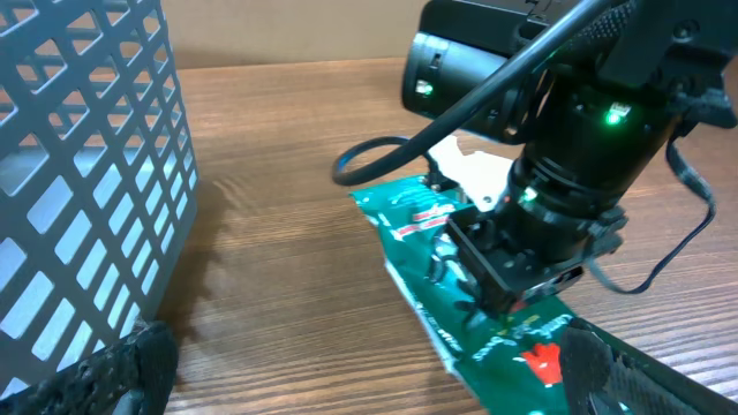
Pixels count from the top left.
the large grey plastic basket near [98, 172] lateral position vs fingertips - left by 14 cm
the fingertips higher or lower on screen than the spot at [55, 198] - lower
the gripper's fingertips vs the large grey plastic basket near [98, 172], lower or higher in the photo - lower
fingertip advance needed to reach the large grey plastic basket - 11 cm
